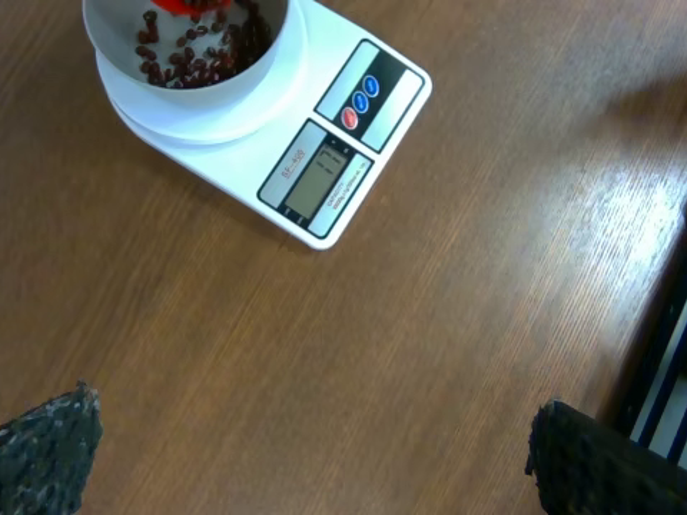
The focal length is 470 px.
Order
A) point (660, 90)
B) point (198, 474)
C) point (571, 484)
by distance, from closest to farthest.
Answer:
1. point (571, 484)
2. point (198, 474)
3. point (660, 90)

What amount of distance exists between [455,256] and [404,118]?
0.348 feet

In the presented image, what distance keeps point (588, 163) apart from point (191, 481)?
36.3 cm

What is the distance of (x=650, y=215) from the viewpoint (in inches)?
13.84

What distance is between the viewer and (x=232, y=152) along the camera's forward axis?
1.031 feet

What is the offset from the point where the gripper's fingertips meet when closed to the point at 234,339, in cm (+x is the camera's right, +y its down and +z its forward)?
(-7.1, 2.3, 22.3)

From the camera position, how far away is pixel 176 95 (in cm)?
26.1

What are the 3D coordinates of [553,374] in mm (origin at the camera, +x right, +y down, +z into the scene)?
(145, 81, 328)

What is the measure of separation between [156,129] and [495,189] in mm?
242

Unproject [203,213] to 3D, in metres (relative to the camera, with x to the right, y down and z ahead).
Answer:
(-0.101, -0.031, 0.331)

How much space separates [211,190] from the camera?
33.3 centimetres

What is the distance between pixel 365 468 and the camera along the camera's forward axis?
1.016ft

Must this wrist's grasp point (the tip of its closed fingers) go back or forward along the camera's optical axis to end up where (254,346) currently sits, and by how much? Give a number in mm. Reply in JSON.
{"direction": "forward", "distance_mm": 223}

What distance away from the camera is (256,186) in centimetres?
31.3

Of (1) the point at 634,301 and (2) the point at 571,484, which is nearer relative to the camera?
(2) the point at 571,484

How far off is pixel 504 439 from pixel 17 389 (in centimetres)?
33.2

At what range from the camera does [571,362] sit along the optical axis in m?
0.330

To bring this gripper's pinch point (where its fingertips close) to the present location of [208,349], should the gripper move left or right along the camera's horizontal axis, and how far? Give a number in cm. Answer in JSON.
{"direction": "left", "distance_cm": 8.8}

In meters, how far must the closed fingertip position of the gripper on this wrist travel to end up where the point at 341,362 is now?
0.228

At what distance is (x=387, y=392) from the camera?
0.319 meters

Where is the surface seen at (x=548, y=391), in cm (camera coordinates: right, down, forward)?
(14.1, 9.2, 32.6)

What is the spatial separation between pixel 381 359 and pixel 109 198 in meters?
0.226

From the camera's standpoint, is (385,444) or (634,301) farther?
(634,301)

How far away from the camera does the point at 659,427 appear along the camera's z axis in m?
0.308

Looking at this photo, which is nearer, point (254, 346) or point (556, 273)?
point (254, 346)

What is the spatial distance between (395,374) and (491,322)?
0.077 meters

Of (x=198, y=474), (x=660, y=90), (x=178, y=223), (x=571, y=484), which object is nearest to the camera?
(x=571, y=484)
